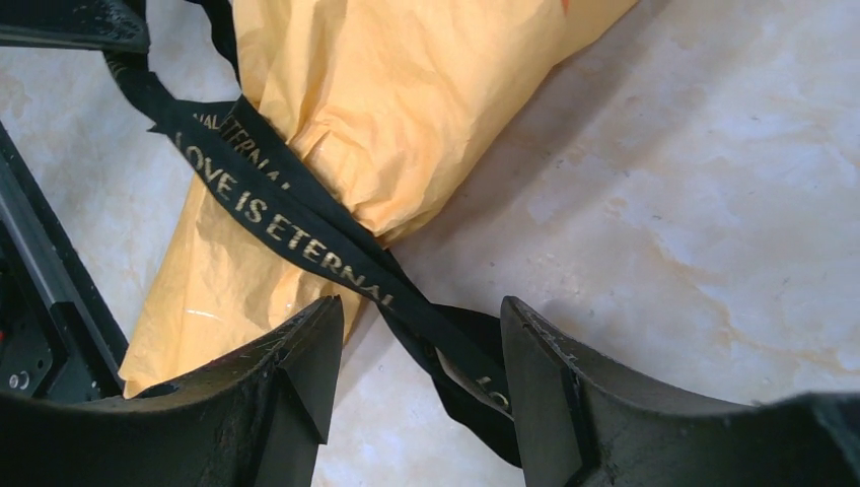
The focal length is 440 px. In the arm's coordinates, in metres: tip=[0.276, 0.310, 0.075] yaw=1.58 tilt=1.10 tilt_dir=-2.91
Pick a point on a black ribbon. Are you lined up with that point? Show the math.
Black ribbon: pixel (264, 187)
Spot straight below the gripper: (469, 312)
Error right in the image ≈ -0.062 m
Error up in the image ≈ 0.047 m
Image right, in the arm's axes = (cos(yaw), sin(yaw)) = (cos(1.58), sin(1.58)) = (-0.009, 1.000)
Image up, in the arm's axes = (-sin(yaw), cos(yaw)) = (-1.000, -0.009)
Move = error right × image right + error up × image up = -0.062 × (-0.009, 1.000) + 0.047 × (-1.000, -0.009) = (-0.046, -0.062) m
Goal = tip + move = (0.276, 0.310) + (-0.046, -0.062) = (0.230, 0.248) m
Distance to move = √((-0.046)² + (-0.062)²) = 0.077 m
Lined up (within 0.02 m)? 0.077 ≥ 0.02, so no
